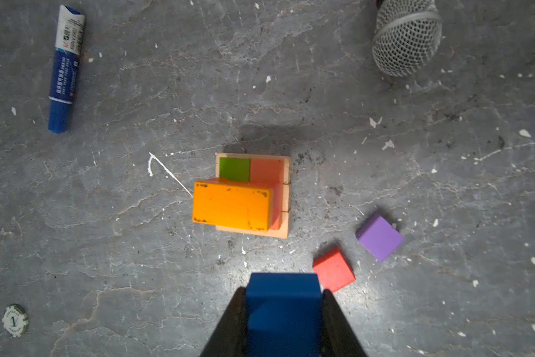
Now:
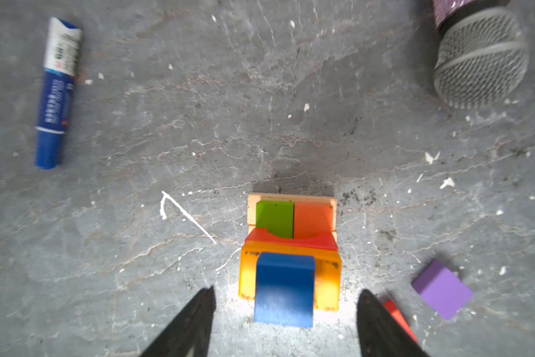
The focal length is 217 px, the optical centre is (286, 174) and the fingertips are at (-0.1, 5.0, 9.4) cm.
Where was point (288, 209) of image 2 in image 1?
[245, 163]
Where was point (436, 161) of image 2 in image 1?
[378, 126]
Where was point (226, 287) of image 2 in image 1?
[201, 234]
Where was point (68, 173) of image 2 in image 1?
[75, 137]
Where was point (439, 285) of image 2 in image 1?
[374, 231]
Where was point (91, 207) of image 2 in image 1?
[93, 165]
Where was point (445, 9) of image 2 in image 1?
out of view
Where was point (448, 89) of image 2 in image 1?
[379, 57]
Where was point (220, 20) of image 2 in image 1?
[196, 4]
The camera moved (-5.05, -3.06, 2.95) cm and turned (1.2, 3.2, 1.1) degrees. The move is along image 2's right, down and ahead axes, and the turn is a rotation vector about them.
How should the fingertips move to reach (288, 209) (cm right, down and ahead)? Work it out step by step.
Match in image 1: (245, 163)
Lens distortion: small
With the camera's turn undone = (245, 163) rotated by (-1.2, -3.2, -1.1) degrees = (232, 168)
Disparity in x = 232 - 288 = -56 px
Pixels from centre = 232 - 286 = -54 px
Depth = (focal length * move right - pixels from centre * move ahead) / disparity = (217 * (-5.05) - (-54) * 2.95) / (-56) = (-1095.85 - (-159.3)) / (-56) = -936.55 / (-56) = 16.7 cm
Right of the camera = (x - centre x) * depth / focal length = (288 - 286) * 16.7 / 217 = 0.2 cm
Down from the camera = (y - centre y) * depth / focal length = (209 - 174) * 16.7 / 217 = 2.7 cm
From the fingertips = (right, down, depth) - fingertips = (0.2, 2.7, 16.7) - (-0.1, 5.0, 9.4) = (0.3, -2.3, 7.3) cm
Between the fingers? no
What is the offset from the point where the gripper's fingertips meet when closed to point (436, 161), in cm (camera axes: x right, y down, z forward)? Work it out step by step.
Match in image 1: (378, 126)
Lens distortion: small
With the camera's turn undone = (378, 126) rotated by (-1.2, -3.2, -1.1) degrees = (363, 130)
Disparity in x = 363 - 436 = -73 px
Pixels from centre = 363 - 286 = 77 px
Depth = (focal length * move right - pixels from centre * move ahead) / disparity = (217 * (-5.05) - 77 * 2.95) / (-73) = (-1095.85 - 227.15) / (-73) = -1323 / (-73) = 18.1 cm
Right of the camera = (x - centre x) * depth / focal length = (436 - 286) * 18.1 / 217 = 12.5 cm
Down from the camera = (y - centre y) * depth / focal length = (161 - 174) * 18.1 / 217 = -1.1 cm
From the fingertips = (right, down, depth) - fingertips = (12.5, -1.1, 18.1) - (-0.1, 5.0, 9.4) = (12.6, -6.1, 8.7) cm
Between the fingers? no
